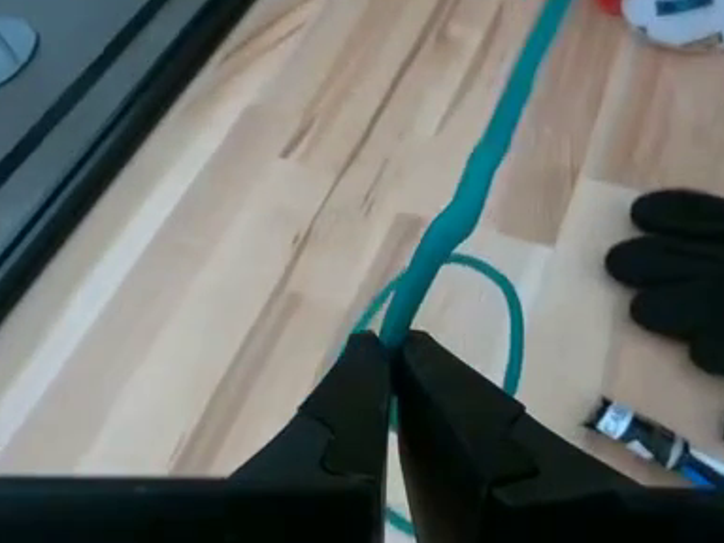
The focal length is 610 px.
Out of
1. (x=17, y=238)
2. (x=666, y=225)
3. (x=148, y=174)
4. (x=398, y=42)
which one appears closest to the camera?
(x=666, y=225)

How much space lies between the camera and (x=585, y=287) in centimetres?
31.5

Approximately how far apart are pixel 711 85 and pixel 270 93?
0.909 feet

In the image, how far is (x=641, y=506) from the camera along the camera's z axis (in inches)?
1.40

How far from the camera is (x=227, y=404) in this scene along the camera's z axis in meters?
0.300

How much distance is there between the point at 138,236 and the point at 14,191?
140.8 centimetres

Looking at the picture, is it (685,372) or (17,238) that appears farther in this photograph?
(17,238)

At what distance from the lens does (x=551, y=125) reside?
14.77 inches

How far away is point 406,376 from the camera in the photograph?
87mm

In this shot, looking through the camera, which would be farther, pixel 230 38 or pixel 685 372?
pixel 230 38

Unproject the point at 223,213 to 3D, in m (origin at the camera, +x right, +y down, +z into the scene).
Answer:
(-0.084, -0.035, 0.364)

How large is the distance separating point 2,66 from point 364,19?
1.810 m

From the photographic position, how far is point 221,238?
0.355m

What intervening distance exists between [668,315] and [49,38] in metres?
2.103

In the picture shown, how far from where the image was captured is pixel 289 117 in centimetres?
40.3

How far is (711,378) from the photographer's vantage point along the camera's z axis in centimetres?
28.5

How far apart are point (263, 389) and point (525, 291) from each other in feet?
0.464

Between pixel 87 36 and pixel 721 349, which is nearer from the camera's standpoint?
pixel 721 349

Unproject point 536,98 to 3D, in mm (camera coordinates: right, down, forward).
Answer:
(109, -108, 388)

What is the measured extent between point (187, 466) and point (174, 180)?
184mm

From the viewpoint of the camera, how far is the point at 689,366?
289 millimetres

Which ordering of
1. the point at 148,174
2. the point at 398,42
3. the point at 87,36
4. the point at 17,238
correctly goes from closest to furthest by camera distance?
the point at 17,238 < the point at 148,174 < the point at 398,42 < the point at 87,36

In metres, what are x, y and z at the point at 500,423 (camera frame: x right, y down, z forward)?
(0.016, 0.017, 0.071)
